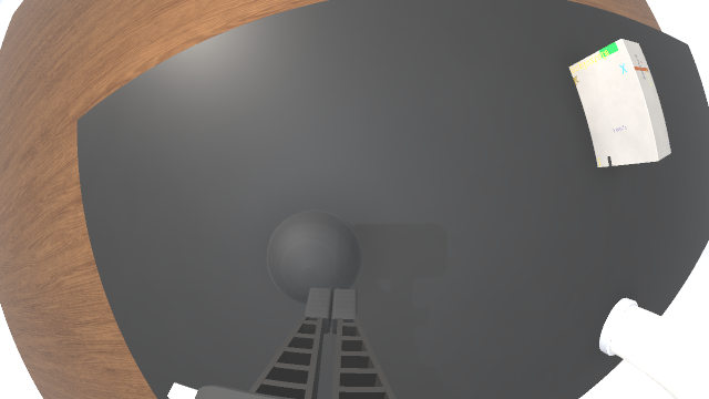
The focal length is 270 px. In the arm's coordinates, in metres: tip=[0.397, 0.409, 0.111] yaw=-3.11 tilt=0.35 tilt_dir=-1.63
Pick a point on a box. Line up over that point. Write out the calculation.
Box: pixel (621, 106)
Going straight down, the gripper lands at: (335, 268)
Offset right in the image ~ 0.287 m
Offset up in the image ~ 0.148 m
Image right, in the arm's axes = (cos(yaw), sin(yaw)) = (cos(-3.11), sin(-3.11)) = (-1.000, -0.032)
Image up, in the arm's axes = (-sin(yaw), cos(yaw)) = (0.032, -1.000)
Move = offset right * image right + offset up * image up = 0.287 * (-1.000, -0.032) + 0.148 * (0.032, -1.000) = (-0.282, -0.157) m
Goal = tip + move = (0.397, 0.409) + (-0.282, -0.157) = (0.115, 0.252) m
Length of the move = sqrt((-0.282)**2 + (-0.157)**2) = 0.323 m
Lined up before the move (within 0.02 m)? 0.323 >= 0.02, so no
